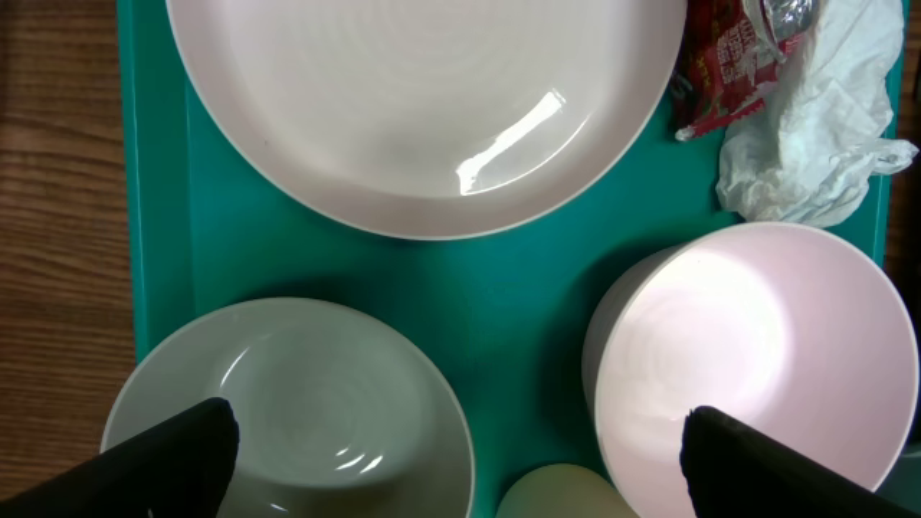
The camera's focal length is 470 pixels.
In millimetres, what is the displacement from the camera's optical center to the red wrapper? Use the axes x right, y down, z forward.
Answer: [90, -68, 156]
